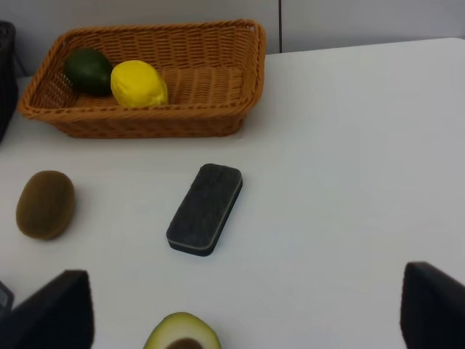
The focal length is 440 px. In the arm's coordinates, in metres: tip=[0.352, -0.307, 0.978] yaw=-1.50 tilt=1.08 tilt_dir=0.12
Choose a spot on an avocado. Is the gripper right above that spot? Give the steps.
Avocado: at (181, 332)
Going straight down, the gripper lands: below the image
Gap right in the image ≈ -0.067 m
Gap up in the image ≈ 0.079 m
Image right, in the arm's axes = (cos(yaw), sin(yaw)) = (cos(-1.50), sin(-1.50)) = (0.071, -0.997)
Image up, in the arm's axes = (-sin(yaw), cos(yaw)) = (0.997, 0.071)
Move = gap right × image right + gap up × image up = -0.067 × (0.071, -0.997) + 0.079 × (0.997, 0.071) = (0.074, 0.072) m
Goal = tip + move = (0.352, -0.307) + (0.074, 0.072) = (0.426, -0.235) m
Distance to move = √(0.074² + 0.072²) = 0.103 m
Lined up (within 0.02 m)? 0.103 ≥ 0.02, so no
